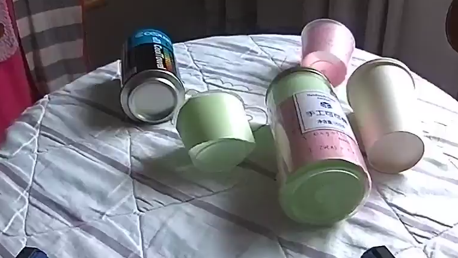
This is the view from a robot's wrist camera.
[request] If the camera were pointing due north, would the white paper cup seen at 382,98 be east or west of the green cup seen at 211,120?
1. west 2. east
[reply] 2
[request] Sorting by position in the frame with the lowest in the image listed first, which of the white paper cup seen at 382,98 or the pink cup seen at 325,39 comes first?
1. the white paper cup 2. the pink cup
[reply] 1
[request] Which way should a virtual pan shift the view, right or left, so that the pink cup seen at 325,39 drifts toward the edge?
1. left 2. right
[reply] 1
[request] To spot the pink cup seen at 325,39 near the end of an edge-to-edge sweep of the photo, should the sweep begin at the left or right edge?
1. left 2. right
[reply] 1
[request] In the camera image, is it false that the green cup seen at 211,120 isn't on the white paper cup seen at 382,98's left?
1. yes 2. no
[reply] 1
